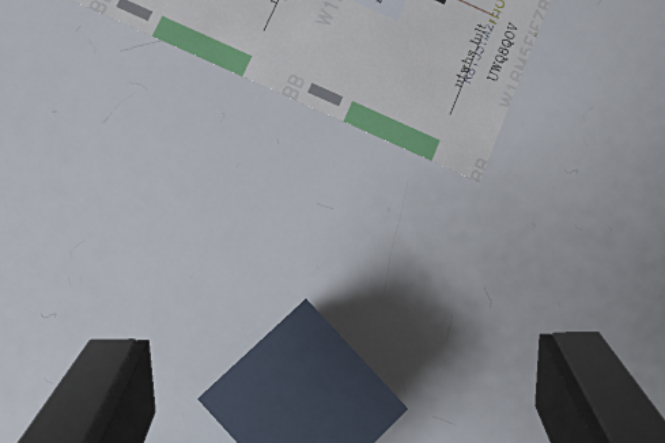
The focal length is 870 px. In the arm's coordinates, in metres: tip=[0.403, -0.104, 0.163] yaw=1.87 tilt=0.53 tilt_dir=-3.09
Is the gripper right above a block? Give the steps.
Block: at (303, 405)
Going straight down, the gripper lands at: (301, 380)
Gap right in the picture ≈ 0.000 m
Gap up in the picture ≈ -0.006 m
Picture right, in the arm's axes = (cos(yaw), sin(yaw)) = (cos(1.87), sin(1.87)) = (-0.295, 0.956)
Picture up, in the arm's axes = (-sin(yaw), cos(yaw)) = (-0.956, -0.295)
Move = gap right × picture right + gap up × picture up = 0.000 × (-0.295, 0.956) + (-0.006) × (-0.956, -0.295) = (0.006, 0.002) m
Goal = tip + move = (0.403, -0.104) + (0.006, 0.002) = (0.409, -0.102) m
Distance to move = √(0.006² + 0.002²) = 0.006 m
Lined up (within 0.02 m)? 0.006 < 0.02, so yes
